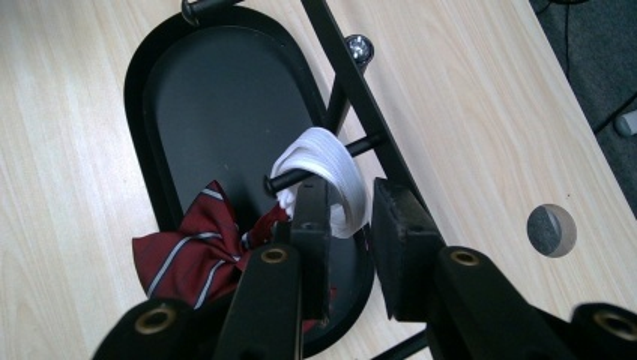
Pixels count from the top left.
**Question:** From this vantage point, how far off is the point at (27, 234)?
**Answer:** 27 centimeters.

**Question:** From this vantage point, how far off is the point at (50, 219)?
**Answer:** 27 centimeters.

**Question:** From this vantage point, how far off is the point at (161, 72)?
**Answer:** 30 centimeters.

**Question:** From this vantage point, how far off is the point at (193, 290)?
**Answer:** 24 centimeters.

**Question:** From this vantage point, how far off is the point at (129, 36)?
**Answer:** 30 centimeters.

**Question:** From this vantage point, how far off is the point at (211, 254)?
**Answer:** 25 centimeters.

